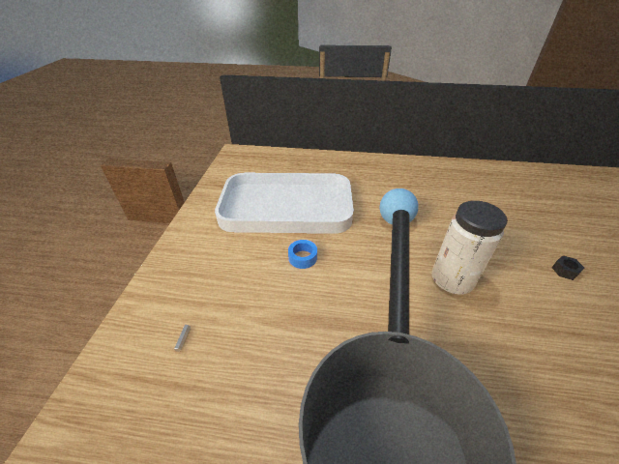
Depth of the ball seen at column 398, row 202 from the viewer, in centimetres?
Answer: 54.3
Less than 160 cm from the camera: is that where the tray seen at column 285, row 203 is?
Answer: Yes.
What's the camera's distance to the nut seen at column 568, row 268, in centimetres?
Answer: 48.8
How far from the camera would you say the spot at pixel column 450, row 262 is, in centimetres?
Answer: 44.1
